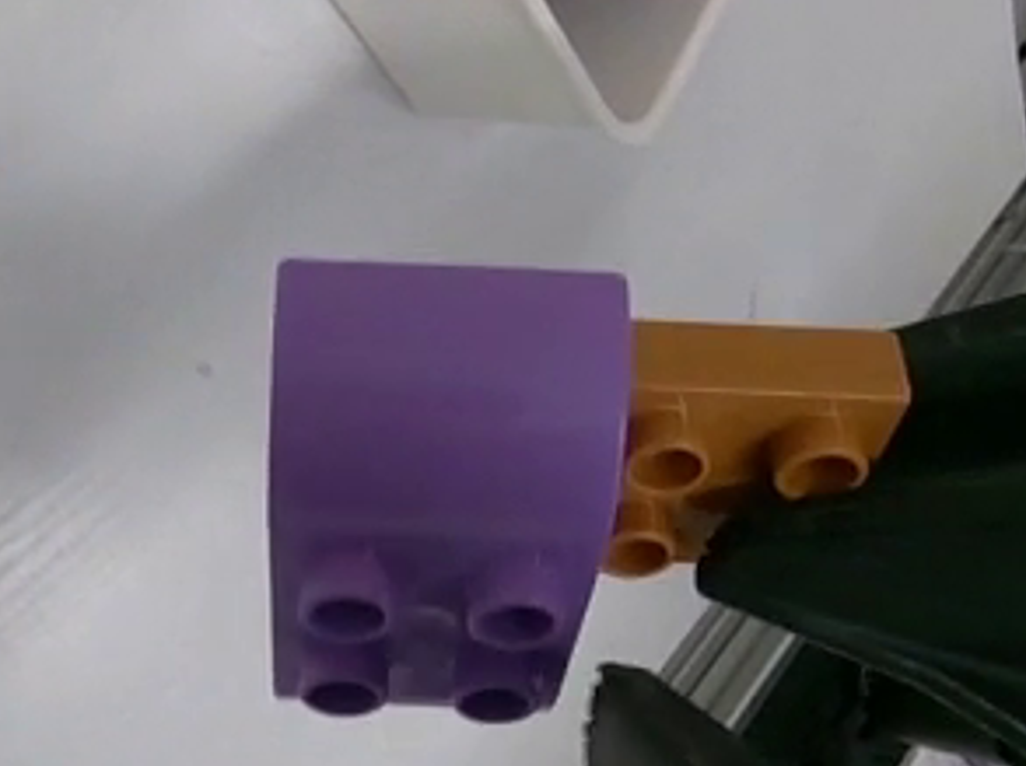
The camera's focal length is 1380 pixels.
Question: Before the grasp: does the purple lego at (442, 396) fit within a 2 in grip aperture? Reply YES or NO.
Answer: YES

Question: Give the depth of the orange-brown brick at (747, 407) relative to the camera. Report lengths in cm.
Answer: About 13.8 cm from the camera.

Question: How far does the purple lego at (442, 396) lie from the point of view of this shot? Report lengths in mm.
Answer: Maybe 121 mm.

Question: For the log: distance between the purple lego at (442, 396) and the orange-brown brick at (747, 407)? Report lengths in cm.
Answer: About 3.7 cm apart.

